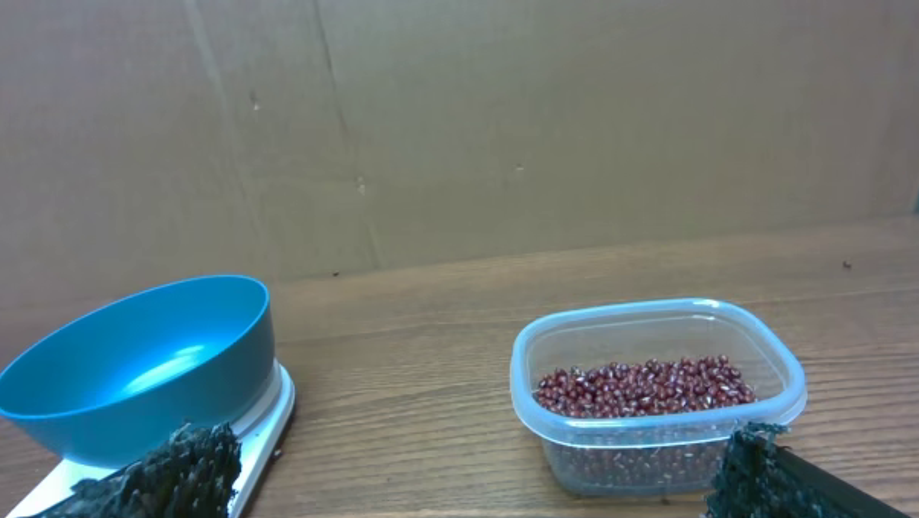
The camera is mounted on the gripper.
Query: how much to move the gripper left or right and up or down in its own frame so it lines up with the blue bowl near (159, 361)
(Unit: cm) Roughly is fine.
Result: To line the gripper up with the blue bowl near (159, 361) in its own frame, it should move 27 cm to the left and 17 cm down.
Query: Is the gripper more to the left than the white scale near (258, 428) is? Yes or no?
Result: No
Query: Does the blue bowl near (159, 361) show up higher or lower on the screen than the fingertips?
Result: The blue bowl near (159, 361) is higher in the camera image.
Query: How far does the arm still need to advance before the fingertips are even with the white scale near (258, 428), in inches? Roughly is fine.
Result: That'd be 8 in.
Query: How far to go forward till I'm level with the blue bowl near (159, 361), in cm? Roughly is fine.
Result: Roughly 27 cm ahead of the tips.
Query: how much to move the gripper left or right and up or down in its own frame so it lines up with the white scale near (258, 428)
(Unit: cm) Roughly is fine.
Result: It's 16 cm to the left and 18 cm down in the gripper's frame.
